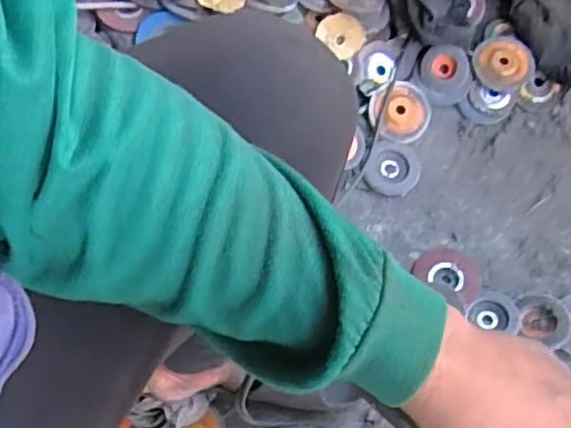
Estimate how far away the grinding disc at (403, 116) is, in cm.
99.2
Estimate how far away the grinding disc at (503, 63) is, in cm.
101.0
